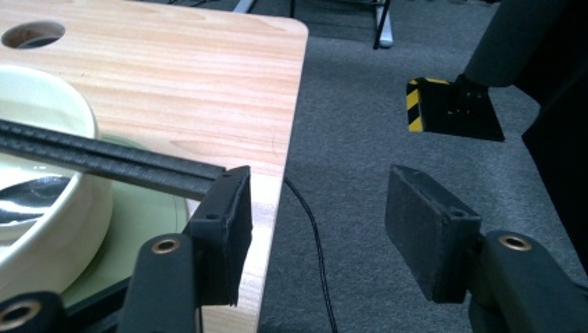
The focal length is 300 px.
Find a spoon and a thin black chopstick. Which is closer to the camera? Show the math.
Spoon: at (27, 197), depth ≈ 14.0 cm
Thin black chopstick: at (172, 175), depth ≈ 10.4 cm
Compare the depths: 10.4 < 14.0
Closer to the camera: thin black chopstick
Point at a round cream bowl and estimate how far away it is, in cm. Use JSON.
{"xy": [50, 246], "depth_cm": 10.2}
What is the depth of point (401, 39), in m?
1.561
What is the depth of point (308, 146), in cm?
106.8
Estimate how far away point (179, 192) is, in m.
0.099
